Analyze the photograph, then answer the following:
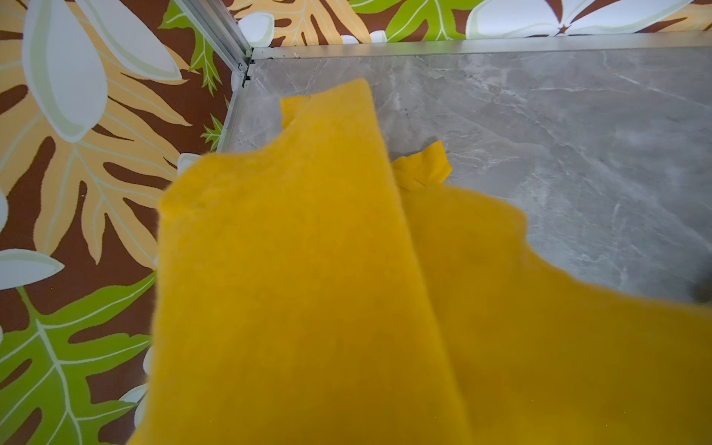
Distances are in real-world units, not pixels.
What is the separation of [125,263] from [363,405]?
374 mm

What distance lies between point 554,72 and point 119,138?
1.683ft

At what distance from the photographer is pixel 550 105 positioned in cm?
28.7

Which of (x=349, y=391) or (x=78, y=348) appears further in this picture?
(x=78, y=348)

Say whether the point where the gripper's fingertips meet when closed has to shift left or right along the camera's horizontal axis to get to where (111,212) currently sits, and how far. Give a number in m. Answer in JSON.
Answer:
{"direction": "left", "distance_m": 0.279}

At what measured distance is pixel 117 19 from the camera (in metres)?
0.273

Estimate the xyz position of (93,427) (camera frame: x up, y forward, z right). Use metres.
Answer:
(-0.229, 0.294, -0.308)

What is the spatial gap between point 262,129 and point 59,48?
0.636ft

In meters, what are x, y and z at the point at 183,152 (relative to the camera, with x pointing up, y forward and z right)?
(0.093, 0.367, -0.252)

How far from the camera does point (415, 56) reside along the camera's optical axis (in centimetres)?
33.7

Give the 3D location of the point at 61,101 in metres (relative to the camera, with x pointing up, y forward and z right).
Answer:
(0.106, 0.237, -0.279)

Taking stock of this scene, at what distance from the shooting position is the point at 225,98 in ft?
1.421

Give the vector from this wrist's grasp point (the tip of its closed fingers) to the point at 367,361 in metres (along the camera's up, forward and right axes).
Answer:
(-0.028, 0.054, 0.009)

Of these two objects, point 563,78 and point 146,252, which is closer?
point 563,78

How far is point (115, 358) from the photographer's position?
30.9cm

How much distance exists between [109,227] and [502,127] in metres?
0.469

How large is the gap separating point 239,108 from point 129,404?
0.415 m

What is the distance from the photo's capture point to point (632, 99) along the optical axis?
10.68 inches

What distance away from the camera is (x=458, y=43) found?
1.111 ft

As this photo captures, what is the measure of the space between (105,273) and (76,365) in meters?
0.094

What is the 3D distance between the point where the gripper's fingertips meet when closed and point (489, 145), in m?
0.286

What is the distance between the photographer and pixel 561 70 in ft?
0.963

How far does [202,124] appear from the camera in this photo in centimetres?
39.3

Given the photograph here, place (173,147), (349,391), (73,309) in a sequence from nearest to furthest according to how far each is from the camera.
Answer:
(349,391) → (73,309) → (173,147)

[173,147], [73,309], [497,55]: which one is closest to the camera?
[73,309]

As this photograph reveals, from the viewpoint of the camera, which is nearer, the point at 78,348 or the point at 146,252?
the point at 78,348

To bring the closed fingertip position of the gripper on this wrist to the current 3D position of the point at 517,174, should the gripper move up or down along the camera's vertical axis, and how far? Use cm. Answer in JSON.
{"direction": "up", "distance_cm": 9.8}
